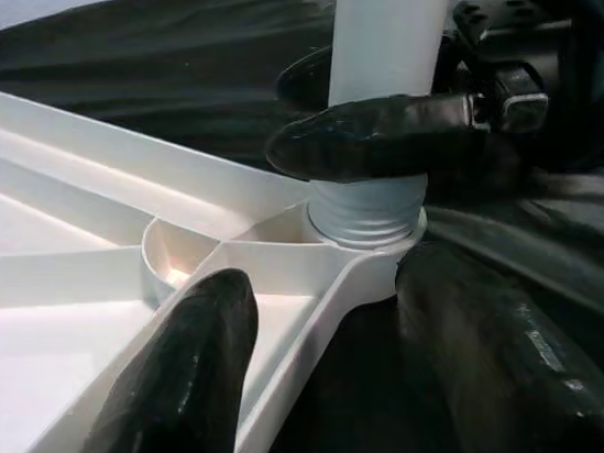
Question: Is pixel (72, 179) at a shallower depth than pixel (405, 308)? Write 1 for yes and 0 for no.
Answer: 0

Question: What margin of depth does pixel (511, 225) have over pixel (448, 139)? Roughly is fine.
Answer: 87 mm

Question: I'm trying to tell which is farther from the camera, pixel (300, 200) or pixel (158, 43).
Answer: pixel (158, 43)

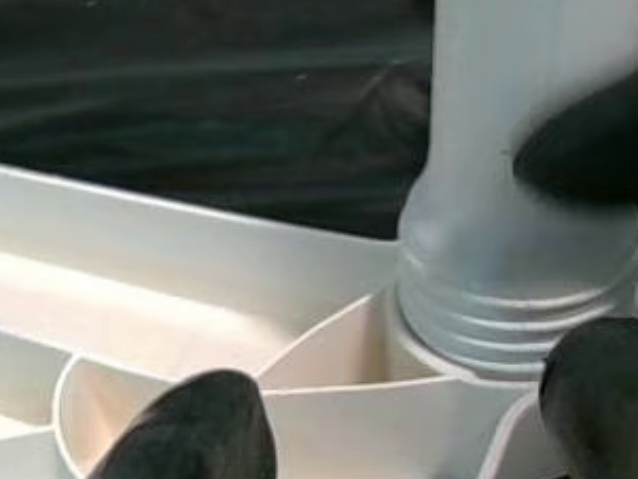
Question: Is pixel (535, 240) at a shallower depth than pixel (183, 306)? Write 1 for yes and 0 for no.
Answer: 1

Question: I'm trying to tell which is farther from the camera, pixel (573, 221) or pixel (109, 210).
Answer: pixel (109, 210)

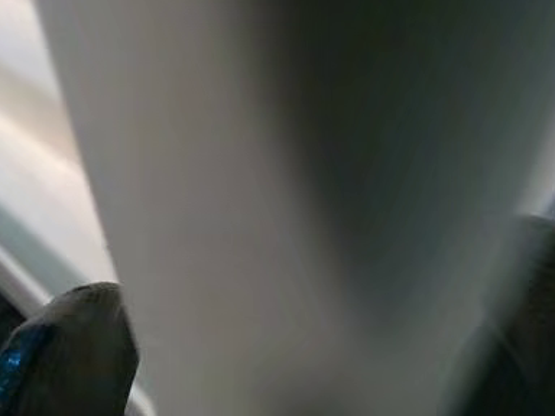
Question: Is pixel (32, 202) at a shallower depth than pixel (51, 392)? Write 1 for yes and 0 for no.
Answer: 0

